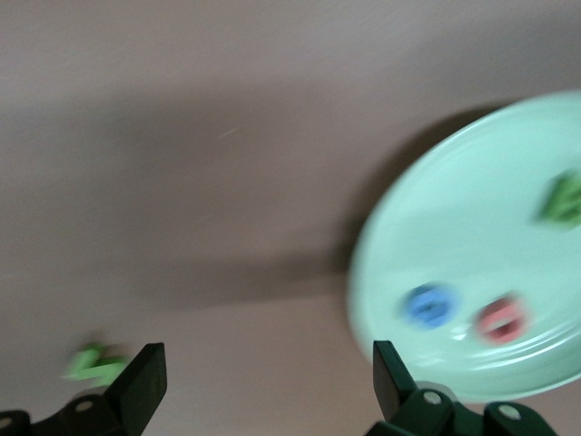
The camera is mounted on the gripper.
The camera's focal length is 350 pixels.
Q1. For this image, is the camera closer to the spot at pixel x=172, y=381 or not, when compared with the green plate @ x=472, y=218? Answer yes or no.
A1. no

